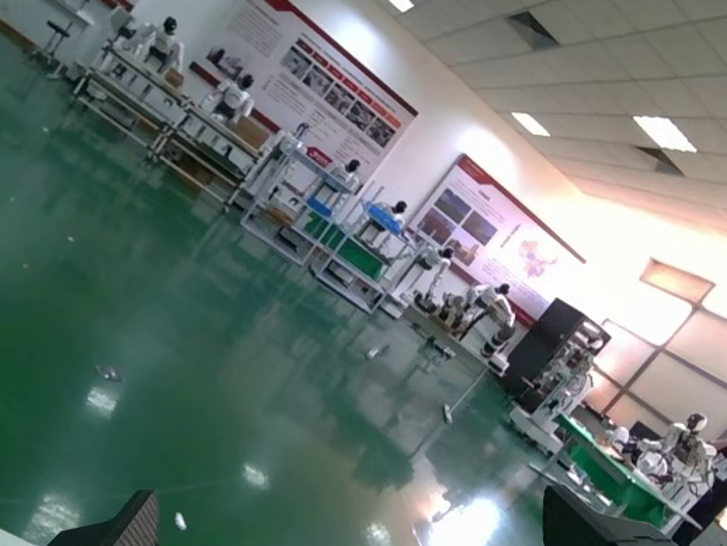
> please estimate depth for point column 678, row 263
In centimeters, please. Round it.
around 851 cm
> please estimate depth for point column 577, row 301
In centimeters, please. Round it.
around 876 cm
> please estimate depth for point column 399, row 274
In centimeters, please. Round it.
around 757 cm
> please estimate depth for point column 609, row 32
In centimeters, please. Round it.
around 504 cm
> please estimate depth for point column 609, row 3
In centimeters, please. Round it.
around 468 cm
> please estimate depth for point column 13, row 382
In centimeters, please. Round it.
around 172 cm
